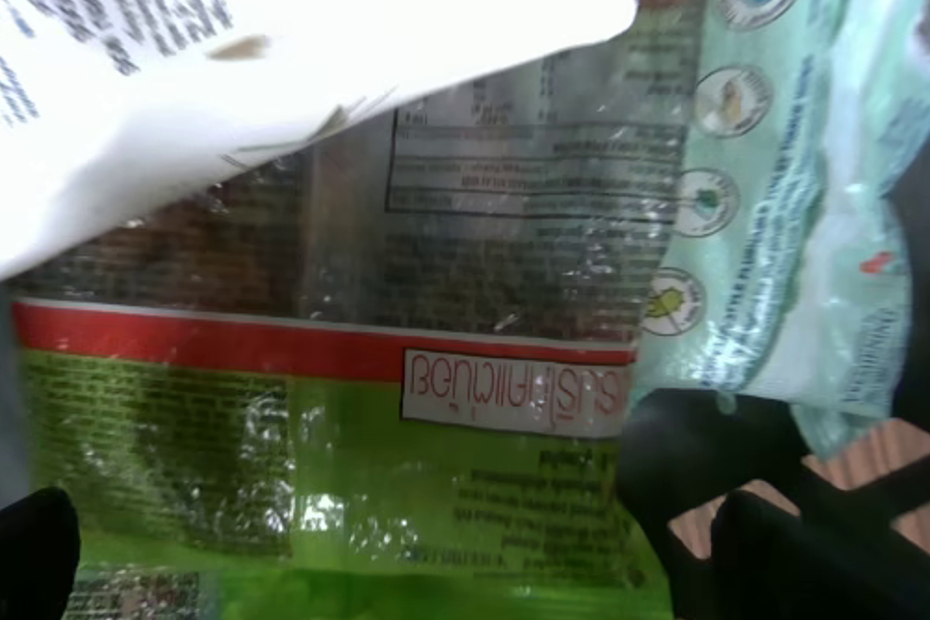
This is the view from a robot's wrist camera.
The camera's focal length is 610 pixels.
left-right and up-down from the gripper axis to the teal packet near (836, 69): right 7.9 cm; up 6.4 cm
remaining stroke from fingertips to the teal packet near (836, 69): 4.2 cm
